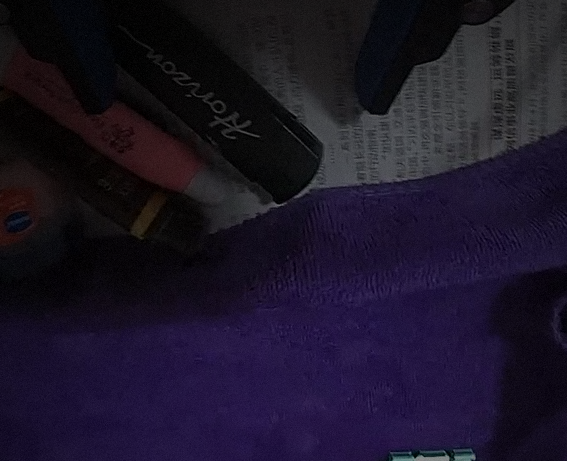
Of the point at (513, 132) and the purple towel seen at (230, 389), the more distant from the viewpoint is the purple towel seen at (230, 389).
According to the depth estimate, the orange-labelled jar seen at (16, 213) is 12.4 centimeters from the camera.
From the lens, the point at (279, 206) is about 14.1 centimeters away.
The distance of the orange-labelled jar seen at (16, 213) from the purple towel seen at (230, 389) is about 10.2 centimeters.
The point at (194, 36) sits 11.0 centimeters from the camera.
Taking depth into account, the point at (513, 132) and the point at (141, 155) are 10.9 centimeters apart.
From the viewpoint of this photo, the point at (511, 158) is 12.9 centimeters away.
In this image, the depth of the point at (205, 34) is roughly 11.8 centimeters.
